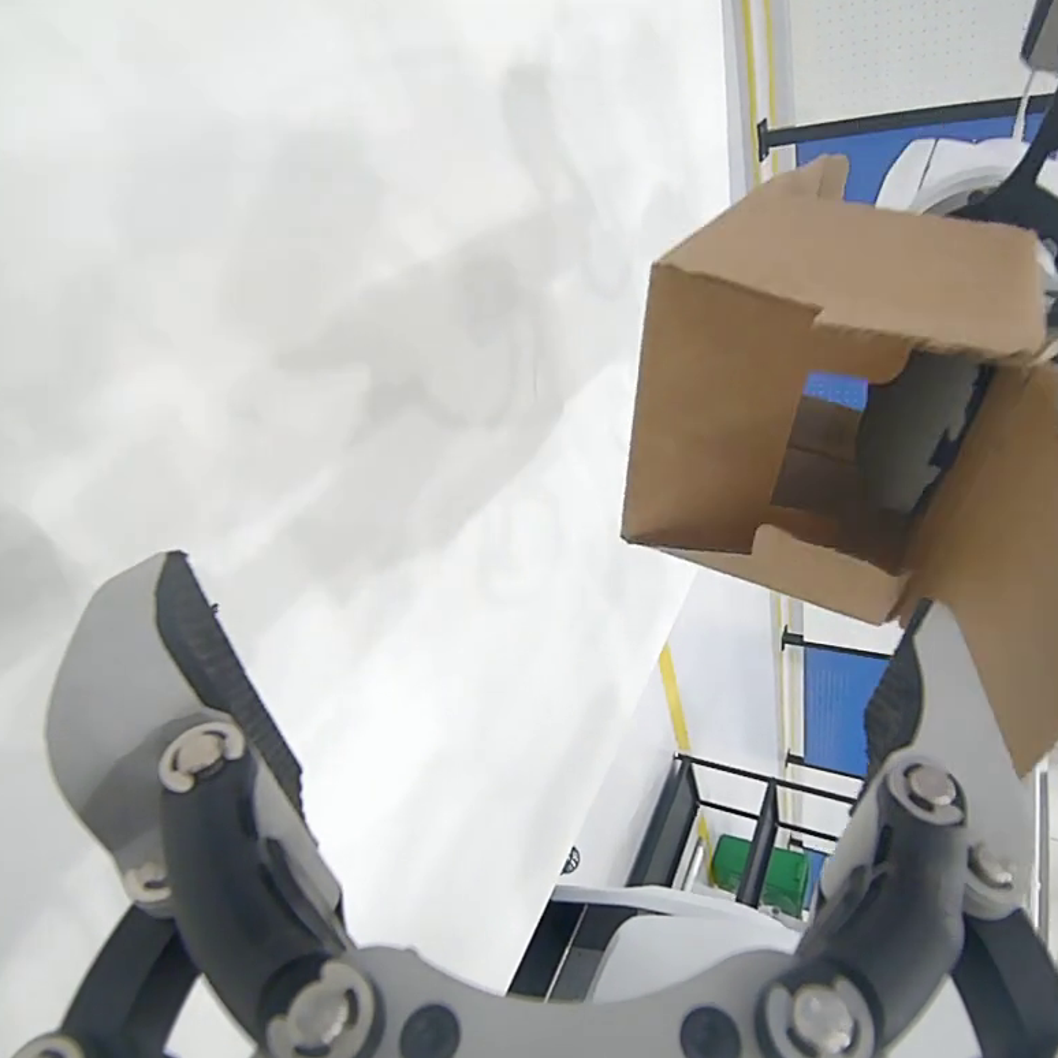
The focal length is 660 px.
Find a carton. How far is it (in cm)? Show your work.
Position in the image: (741, 468)
Opposite edges: (810, 601), (1029, 233)
Apparent size = √((1029 − 810)² + (601 − 233)²) = 428 px
Physical size ≈ 11.1 cm
Depth = focal length × physical size ÷ apparent size = 660 × 11.1 ÷ 428 = 17.1 cm
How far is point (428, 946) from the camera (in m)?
0.297
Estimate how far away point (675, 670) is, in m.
2.418
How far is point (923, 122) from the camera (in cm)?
230.3
